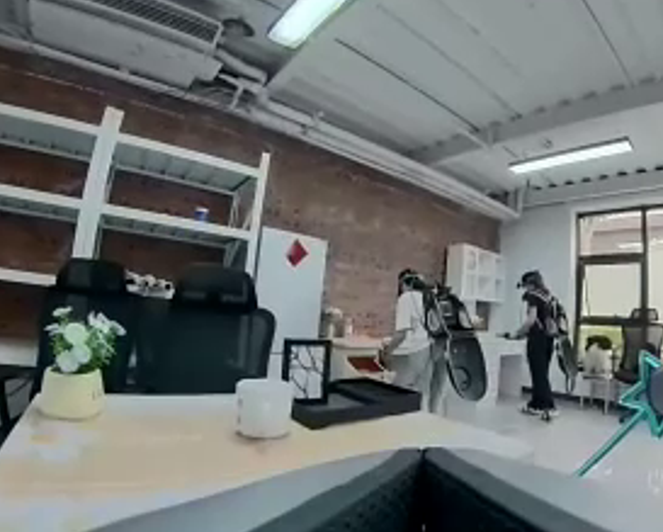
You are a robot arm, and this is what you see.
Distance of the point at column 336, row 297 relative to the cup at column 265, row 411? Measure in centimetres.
approx. 280.0 cm
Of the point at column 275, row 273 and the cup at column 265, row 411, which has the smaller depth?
the cup at column 265, row 411
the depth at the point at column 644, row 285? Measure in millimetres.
approx. 3267 mm
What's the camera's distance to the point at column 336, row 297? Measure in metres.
approx. 3.396 m
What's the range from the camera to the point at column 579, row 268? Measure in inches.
approx. 156.8 in
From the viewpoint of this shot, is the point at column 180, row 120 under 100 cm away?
no
